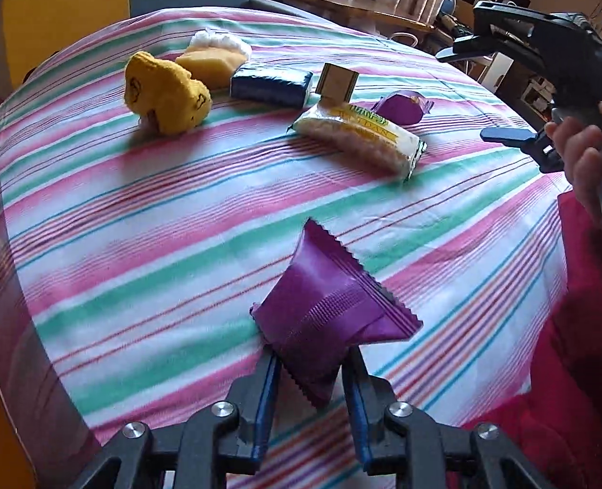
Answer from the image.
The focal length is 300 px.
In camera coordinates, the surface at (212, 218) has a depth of 177 millimeters.
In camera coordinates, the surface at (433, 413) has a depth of 128 millimeters.
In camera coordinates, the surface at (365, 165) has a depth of 234 millimeters.
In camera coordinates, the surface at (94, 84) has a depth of 258 millimeters.
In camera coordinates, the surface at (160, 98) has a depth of 187 millimeters.
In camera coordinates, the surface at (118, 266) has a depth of 146 millimeters.
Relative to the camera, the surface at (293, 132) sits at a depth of 245 millimeters.
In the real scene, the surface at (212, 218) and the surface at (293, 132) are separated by 116 millimeters, point to point.
